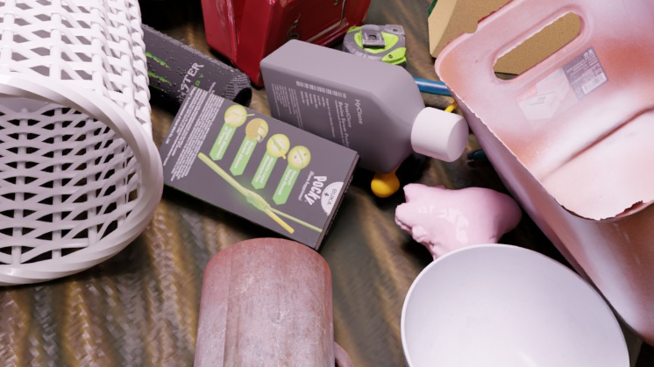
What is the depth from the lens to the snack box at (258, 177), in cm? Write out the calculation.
Edges: (170, 126), (342, 200)
Physical size parallel to the image plane ≈ 14.8 cm
Size in the image = √((342 - 170)² + (200 - 126)²) = 187 px
Focal length ≈ 800 px
Depth = focal length × physical size / size in the image = 800 × 14.8 / 187 = 63.3 cm
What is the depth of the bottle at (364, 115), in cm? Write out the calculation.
Edges: (269, 55), (456, 161)
Physical size parallel to the image plane ≈ 17.3 cm
Size in the image = √((456 - 269)² + (161 - 55)²) = 215 px
Depth = focal length × physical size / size in the image = 800 × 17.3 / 215 = 64.4 cm
